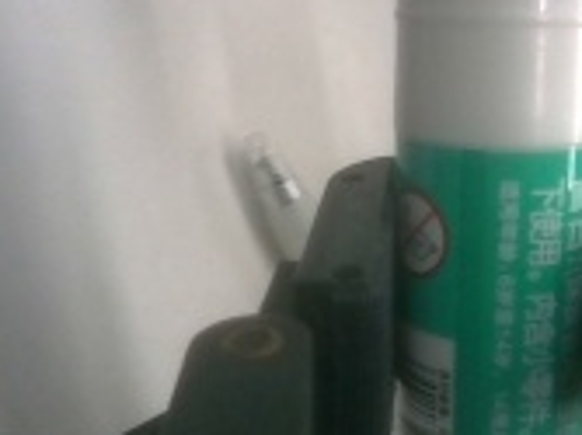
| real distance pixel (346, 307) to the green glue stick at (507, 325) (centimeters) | 1.8 |
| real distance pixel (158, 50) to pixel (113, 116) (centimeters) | 1.9 |
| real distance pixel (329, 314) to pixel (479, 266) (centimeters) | 1.7 |
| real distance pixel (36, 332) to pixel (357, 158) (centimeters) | 8.9 |
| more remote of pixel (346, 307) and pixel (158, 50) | pixel (158, 50) |
